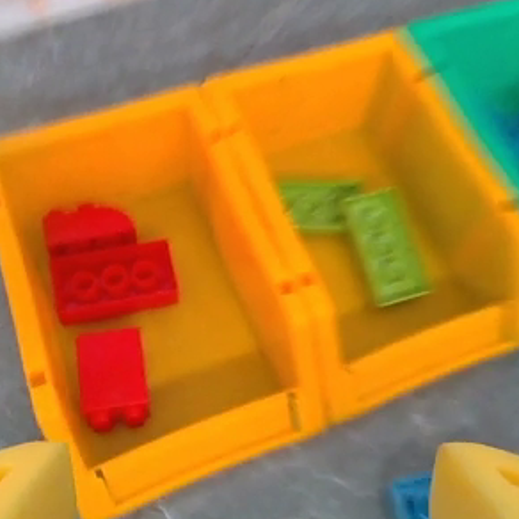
Operator: Along its longest axis, how long is the small red lego located at x=111, y=356?
Robot: 4.3 centimeters
Operator: Would the small red lego located at x=111, y=356 make it through a 6 centimeters-wide passage? (Y/N)
Robot: Y
